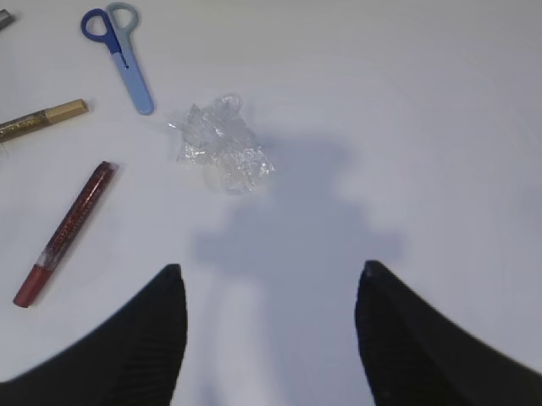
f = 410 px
The extra depth of point column 339, row 287 over point column 113, row 333 is 25 cm.
Relative to the camera, point column 29, row 281 sits at a depth of 33 cm.
Between point column 415, row 110 and point column 419, row 324, the one more in the foreground is point column 419, row 324.
In camera coordinates, point column 156, row 53 has a depth of 40 cm.
The estimated depth of point column 212, row 387 from the camera is 32 cm.
